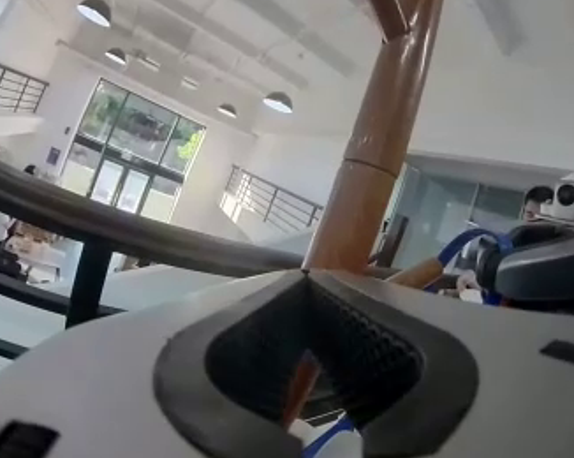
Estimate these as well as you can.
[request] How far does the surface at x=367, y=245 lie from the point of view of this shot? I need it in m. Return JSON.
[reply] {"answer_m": 0.14}
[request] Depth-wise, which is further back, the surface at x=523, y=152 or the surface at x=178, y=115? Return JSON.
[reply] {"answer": "surface at x=178, y=115"}
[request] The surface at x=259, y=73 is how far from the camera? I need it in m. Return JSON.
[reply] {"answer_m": 4.98}
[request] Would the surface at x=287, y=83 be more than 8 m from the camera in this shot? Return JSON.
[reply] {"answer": false}
